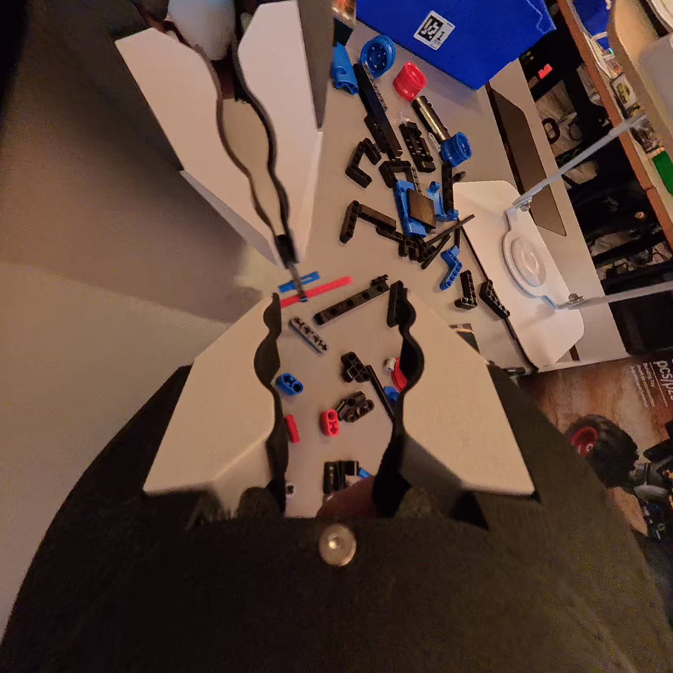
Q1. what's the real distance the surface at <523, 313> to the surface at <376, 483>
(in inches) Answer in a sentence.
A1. The vector from the surface at <523, 313> to the surface at <376, 483> has a length of 12.1 inches.

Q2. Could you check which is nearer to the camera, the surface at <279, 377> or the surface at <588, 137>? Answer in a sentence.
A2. Comparing the surface at <279, 377> with the surface at <588, 137>, the nearer to the camera is the surface at <279, 377>.

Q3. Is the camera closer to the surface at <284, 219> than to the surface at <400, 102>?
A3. yes

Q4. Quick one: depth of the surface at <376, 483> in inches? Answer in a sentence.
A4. The image puts the surface at <376, 483> at a depth of 4.6 inches.

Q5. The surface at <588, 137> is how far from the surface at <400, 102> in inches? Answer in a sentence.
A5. The surface at <588, 137> lies at a distance from the surface at <400, 102> of about 69.2 inches.

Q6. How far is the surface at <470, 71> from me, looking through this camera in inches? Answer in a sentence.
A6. Looking through the camera, the surface at <470, 71> is about 16.6 inches away.

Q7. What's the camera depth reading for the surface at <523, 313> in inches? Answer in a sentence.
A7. The surface at <523, 313> lies at roughly 13.5 inches from the camera.

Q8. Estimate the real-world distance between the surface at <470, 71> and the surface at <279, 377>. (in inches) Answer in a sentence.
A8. The surface at <470, 71> and the surface at <279, 377> sit about 20.0 inches from each other.

